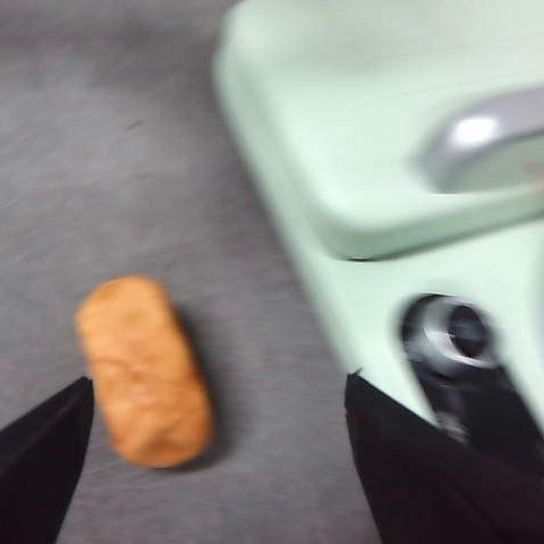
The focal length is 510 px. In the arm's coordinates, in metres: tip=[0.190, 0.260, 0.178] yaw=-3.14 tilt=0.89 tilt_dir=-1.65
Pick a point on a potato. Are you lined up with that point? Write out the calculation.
Potato: at (153, 399)
Going straight down, the gripper lands at: (186, 480)
Offset right in the image ≈ -0.018 m
Offset up in the image ≈ 0.029 m
Image right, in the arm's axes = (cos(yaw), sin(yaw)) = (cos(-3.14), sin(-3.14)) = (-1.000, -0.002)
Image up, in the arm's axes = (-sin(yaw), cos(yaw)) = (0.002, -1.000)
Move = offset right * image right + offset up * image up = -0.018 * (-1.000, -0.002) + 0.029 * (0.002, -1.000) = (0.018, -0.029) m
Target = tip + move = (0.190, 0.260) + (0.018, -0.029) = (0.208, 0.231) m
Length of the move = sqrt(0.018^2 + (-0.029)^2) = 0.034 m
Lined up (within 0.02 m)? 0.034 >= 0.02, so no
